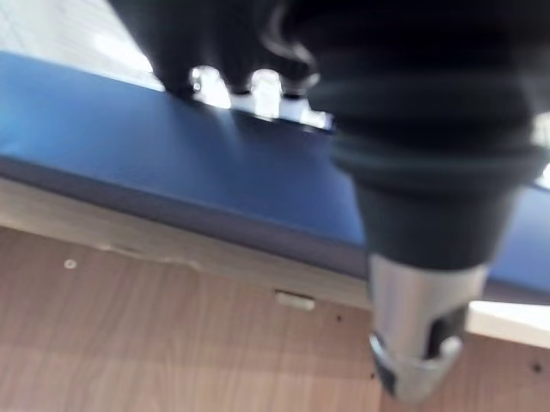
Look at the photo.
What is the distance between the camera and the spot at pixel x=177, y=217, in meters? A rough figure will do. That's 0.09 m.
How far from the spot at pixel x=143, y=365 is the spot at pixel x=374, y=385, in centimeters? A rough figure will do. Close to 39 cm.
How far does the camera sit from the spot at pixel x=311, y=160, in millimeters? Maybe 92 mm.
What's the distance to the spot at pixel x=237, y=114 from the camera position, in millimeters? 96 mm from the camera.
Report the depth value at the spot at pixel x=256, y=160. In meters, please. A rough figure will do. The depth is 0.09 m.
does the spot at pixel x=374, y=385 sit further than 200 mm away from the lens Yes
